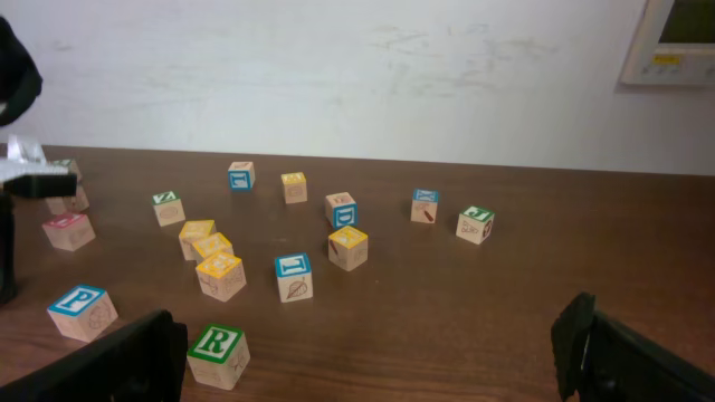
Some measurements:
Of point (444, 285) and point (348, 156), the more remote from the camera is point (348, 156).
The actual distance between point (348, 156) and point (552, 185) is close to 325 millimetres.
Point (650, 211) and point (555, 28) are 282 millimetres apart.
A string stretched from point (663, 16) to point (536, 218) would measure 324 millimetres.
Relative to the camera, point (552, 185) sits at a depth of 543 millimetres.
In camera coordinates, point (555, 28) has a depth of 505 millimetres.
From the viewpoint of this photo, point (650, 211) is 480 millimetres away.
